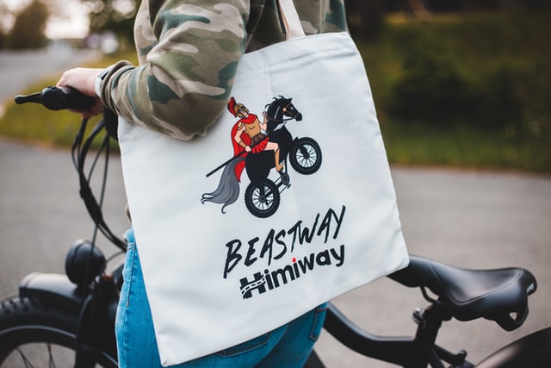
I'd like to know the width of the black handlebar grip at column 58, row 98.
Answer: About 3.8 cm across.
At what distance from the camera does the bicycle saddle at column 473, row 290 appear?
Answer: Its depth is about 152.9 cm.
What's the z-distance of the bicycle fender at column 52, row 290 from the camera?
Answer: Roughly 167.6 cm.
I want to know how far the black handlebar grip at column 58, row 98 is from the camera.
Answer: Roughly 141.4 cm.
